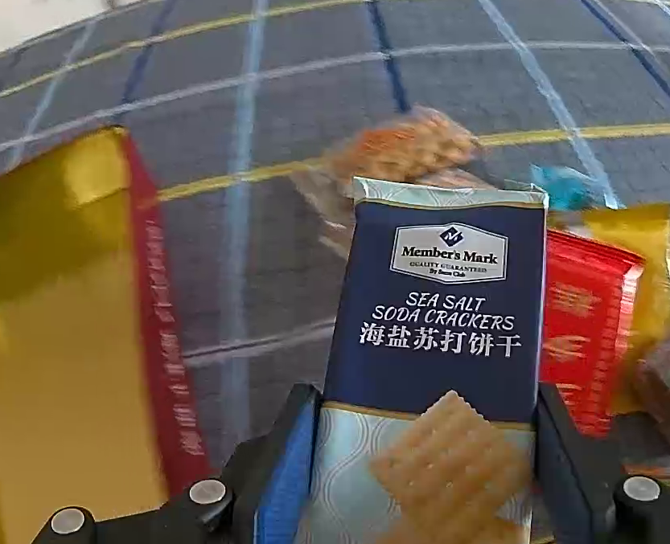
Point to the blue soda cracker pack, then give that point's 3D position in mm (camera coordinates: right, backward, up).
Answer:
(436, 366), at (23, -110, -22)

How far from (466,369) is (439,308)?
1.6cm

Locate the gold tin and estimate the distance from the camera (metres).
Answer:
(18, 374), 0.228 metres

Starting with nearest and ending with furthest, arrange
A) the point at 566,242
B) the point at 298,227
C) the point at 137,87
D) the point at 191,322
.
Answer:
the point at 566,242
the point at 191,322
the point at 298,227
the point at 137,87

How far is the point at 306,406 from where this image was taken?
0.351 feet

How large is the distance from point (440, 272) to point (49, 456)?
20.7 centimetres

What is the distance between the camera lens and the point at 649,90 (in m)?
0.30

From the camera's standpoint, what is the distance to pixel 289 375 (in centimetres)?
21.0

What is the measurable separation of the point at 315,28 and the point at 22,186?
0.854 feet

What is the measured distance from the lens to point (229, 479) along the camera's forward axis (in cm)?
8.4

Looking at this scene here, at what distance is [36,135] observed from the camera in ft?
1.16

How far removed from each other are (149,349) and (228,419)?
5.0 cm

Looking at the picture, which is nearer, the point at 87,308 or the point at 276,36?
the point at 87,308

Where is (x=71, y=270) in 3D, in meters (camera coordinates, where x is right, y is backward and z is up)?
(-0.156, -0.261, 0.001)

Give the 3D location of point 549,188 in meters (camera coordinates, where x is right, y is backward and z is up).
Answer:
(0.104, -0.224, 0.042)

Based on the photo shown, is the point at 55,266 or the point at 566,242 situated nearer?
the point at 566,242

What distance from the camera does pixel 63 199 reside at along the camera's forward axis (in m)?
0.28

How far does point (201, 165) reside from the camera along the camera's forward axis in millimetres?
296

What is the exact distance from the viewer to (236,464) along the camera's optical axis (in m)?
0.09
